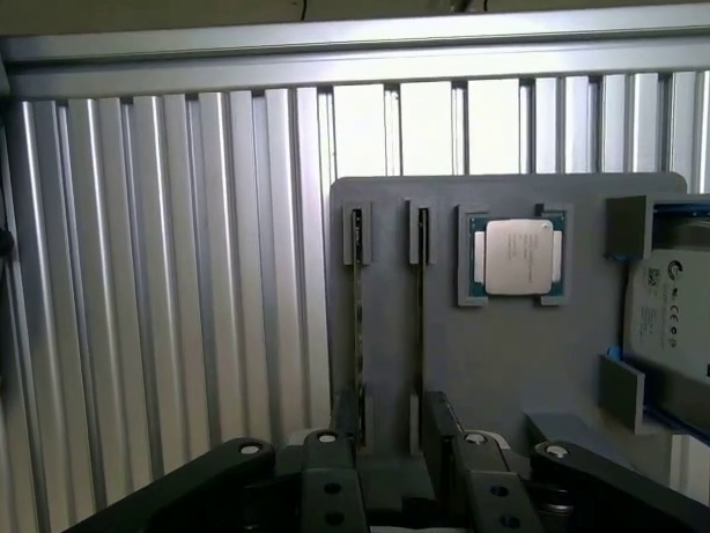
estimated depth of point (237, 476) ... 9.1 centimeters
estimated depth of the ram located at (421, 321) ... 26.7 centimeters
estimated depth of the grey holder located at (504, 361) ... 27.2 centimeters
